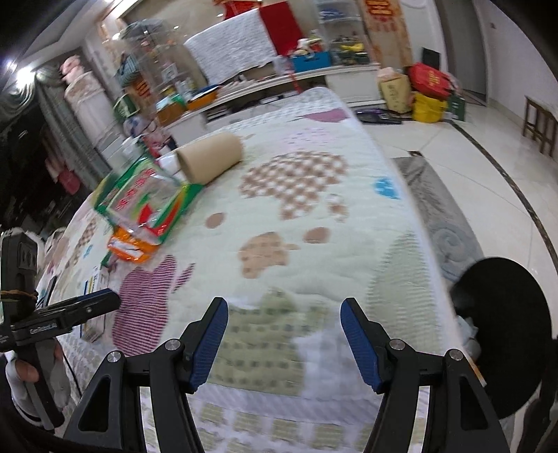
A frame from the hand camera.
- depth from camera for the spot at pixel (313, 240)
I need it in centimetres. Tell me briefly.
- 18.1 centimetres from the camera.
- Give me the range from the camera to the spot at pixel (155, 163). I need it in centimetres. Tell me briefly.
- 25.4 centimetres.
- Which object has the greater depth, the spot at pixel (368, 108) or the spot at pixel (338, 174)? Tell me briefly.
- Probably the spot at pixel (368, 108).
